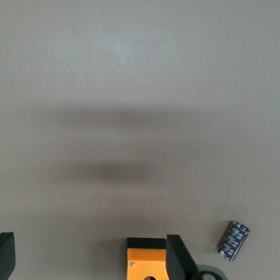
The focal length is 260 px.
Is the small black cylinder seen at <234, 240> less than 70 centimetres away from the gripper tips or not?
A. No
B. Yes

B.

